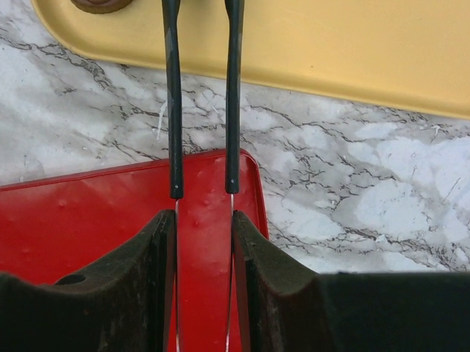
(1) To tow the red tray at (33, 229) further from the centre of the photo, which side of it should the rope be tied to, left or right?
[A] right
[B] left
Solution: [B]
(2) Swinging the camera left or right: which one points it more at the yellow tray at (418, 53)?
[A] right
[B] left
Solution: [A]
